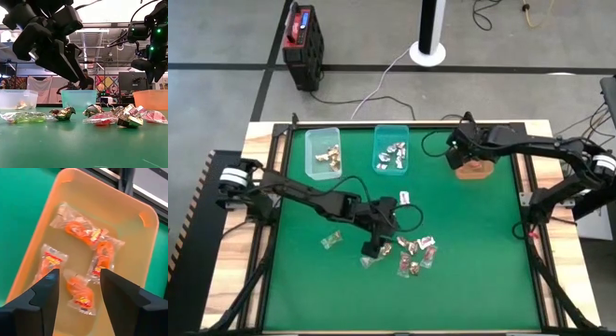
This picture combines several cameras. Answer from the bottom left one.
Q: What's the left-right, up-down, front-back correction to get the jaws on the orange bin @ 133,228?
A: Right by 7.8 cm, then up by 1.2 cm, then forward by 11.2 cm
